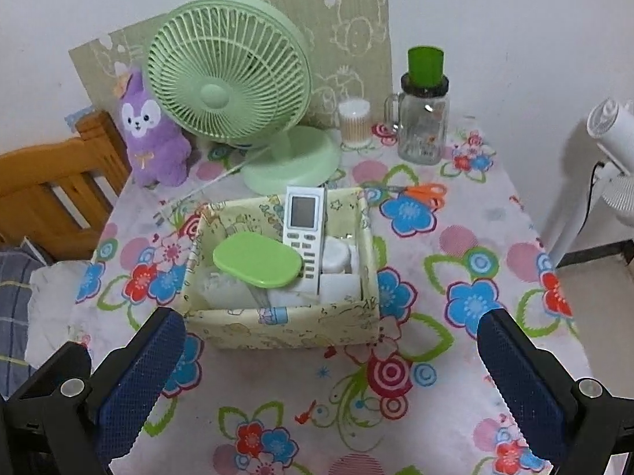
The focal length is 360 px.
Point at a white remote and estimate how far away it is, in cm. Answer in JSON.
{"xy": [302, 233], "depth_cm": 40.1}
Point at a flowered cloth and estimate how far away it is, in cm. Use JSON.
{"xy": [389, 452], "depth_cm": 29.5}
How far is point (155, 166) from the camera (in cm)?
58.6
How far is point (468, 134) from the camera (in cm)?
61.9
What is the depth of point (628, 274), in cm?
109.0
